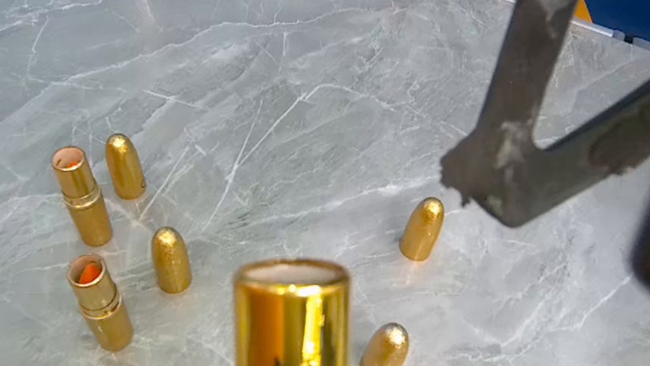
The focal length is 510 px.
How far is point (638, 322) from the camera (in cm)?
28.8
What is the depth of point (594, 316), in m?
0.289
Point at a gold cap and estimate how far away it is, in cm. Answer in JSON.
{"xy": [291, 294], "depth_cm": 6.5}
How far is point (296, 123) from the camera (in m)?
0.360
